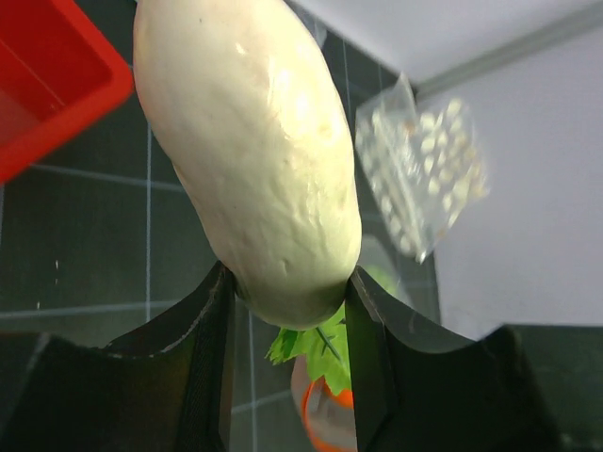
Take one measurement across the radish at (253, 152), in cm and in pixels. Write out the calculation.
Actual span ~ 5.1 cm
Edge pixels: (181, 182), (344, 115)
Span in the image = sqrt((344 - 181)**2 + (182 - 115)**2) = 176 px
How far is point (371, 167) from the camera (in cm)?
59.3
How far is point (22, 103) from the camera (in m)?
0.27
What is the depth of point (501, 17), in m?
0.62
